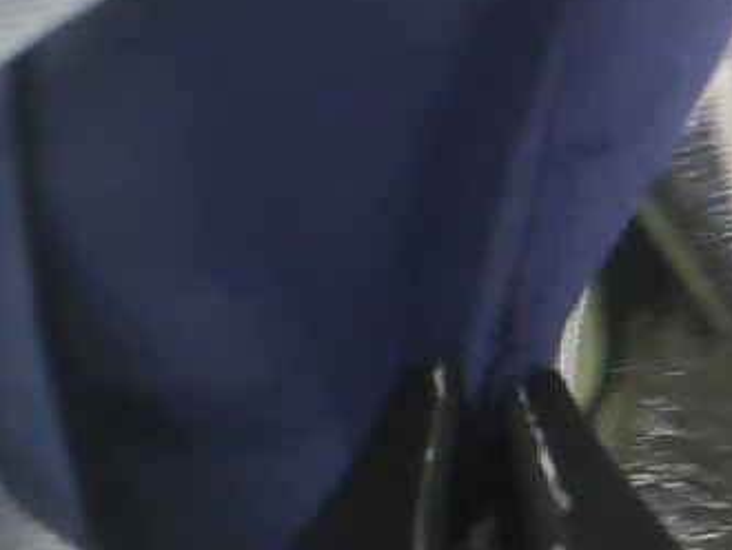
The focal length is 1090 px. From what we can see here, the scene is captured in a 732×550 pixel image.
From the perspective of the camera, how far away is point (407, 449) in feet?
0.324

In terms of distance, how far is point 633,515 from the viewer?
3.43 inches

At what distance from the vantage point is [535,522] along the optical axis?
88 millimetres

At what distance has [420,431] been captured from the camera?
10.2 centimetres
